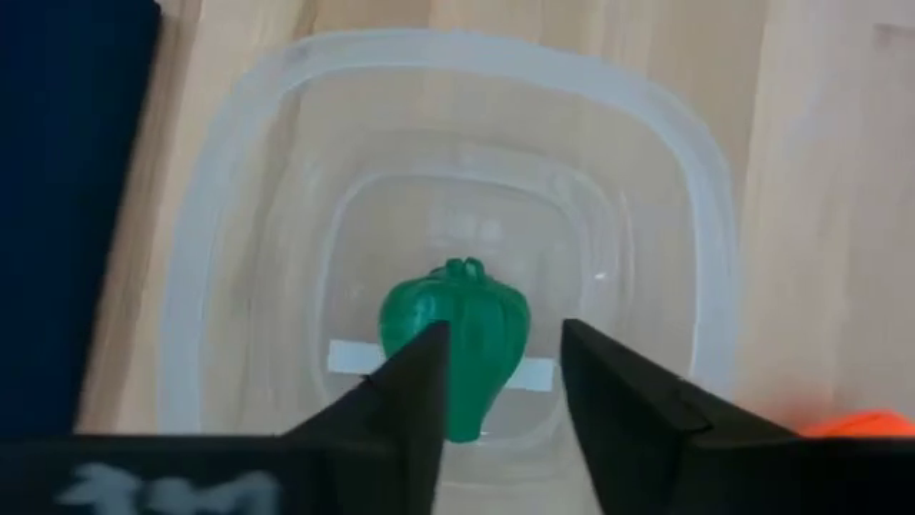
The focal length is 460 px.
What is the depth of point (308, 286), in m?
0.182
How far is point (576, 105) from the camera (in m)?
0.189
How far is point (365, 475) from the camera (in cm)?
4.2
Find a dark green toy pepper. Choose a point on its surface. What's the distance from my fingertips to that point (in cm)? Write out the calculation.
Where the fingertips would meet: at (504, 338), depth ≈ 10.9 cm
Dark green toy pepper: at (459, 295), depth ≈ 14.3 cm
Forward = object depth - fingertip depth = 14.3 - 10.9 = 3.4 cm
Right of the fingertips ≈ -1.1 cm
Down from the fingertips ≈ -0.7 cm
Total distance = √(forward² + right² + down²) = √(3.4² + (-1.1)² + (-0.7)²) = 3.6 cm
